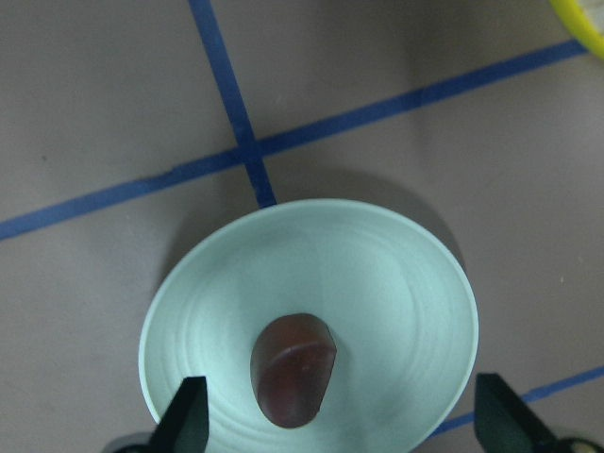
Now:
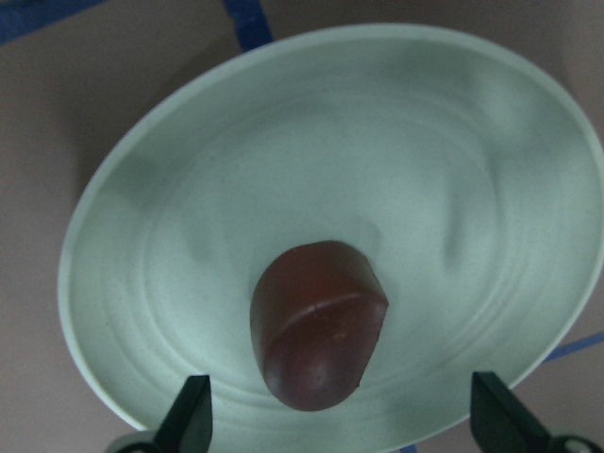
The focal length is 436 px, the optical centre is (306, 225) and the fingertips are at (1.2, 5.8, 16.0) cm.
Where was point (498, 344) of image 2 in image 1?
[424, 397]
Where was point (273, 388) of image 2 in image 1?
[263, 406]
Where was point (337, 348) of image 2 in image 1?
[304, 377]
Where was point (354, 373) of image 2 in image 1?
[315, 397]
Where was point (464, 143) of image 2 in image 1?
[385, 257]
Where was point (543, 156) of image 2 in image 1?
[431, 267]
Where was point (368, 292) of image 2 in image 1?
[324, 341]
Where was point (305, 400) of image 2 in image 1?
[283, 415]
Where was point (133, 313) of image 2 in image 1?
[175, 354]
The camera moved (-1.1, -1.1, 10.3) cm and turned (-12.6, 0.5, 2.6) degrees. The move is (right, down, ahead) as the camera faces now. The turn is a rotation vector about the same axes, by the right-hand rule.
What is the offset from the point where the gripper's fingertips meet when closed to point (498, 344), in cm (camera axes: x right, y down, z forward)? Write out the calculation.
Same point in image 1: (424, 397)
Lens distortion: small
Without the rotation = (424, 397) rotated by (12.6, -0.5, -2.6) degrees = (418, 288)
Parallax in x = 418 - 498 = -80 px
Pixels from centre = 418 - 306 = 112 px
Depth = (focal length * move right - pixels from centre * move ahead) / parallax = (436 * (-1.1) - 112 * 10.3) / (-80) = (-479.6 - 1153.6) / (-80) = -1633.2 / (-80) = 20.4 cm
Right of the camera = (x - centre x) * depth / focal length = (498 - 306) * 20.4 / 436 = 9.0 cm
Down from the camera = (y - centre y) * depth / focal length = (344 - 225) * 20.4 / 436 = 5.6 cm
Offset = (right, down, depth) - fingertips = (9.0, 5.6, 20.4) - (1.2, 5.8, 16.0) = (7.8, -0.2, 4.4) cm
Between the fingers? no
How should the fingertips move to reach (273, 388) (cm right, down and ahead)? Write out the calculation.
Same point in image 1: (263, 406)
Lens distortion: small
Without the rotation = (263, 406) rotated by (12.6, -0.5, -2.6) degrees = (268, 303)
Parallax in y = 303 - 388 = -85 px
Pixels from centre = 303 - 225 = 78 px
Depth = (focal length * move down - pixels from centre * move ahead) / parallax = (436 * (-1.1) - 78 * 10.3) / (-85) = (-479.6 - 803.4) / (-85) = -1283 / (-85) = 15.1 cm
Right of the camera = (x - centre x) * depth / focal length = (273 - 306) * 15.1 / 436 = -1.1 cm
Down from the camera = (y - centre y) * depth / focal length = (388 - 225) * 15.1 / 436 = 5.6 cm
Offset = (right, down, depth) - fingertips = (-1.1, 5.6, 15.1) - (1.2, 5.8, 16.0) = (-2.3, -0.2, -0.9) cm
Between the fingers? maybe
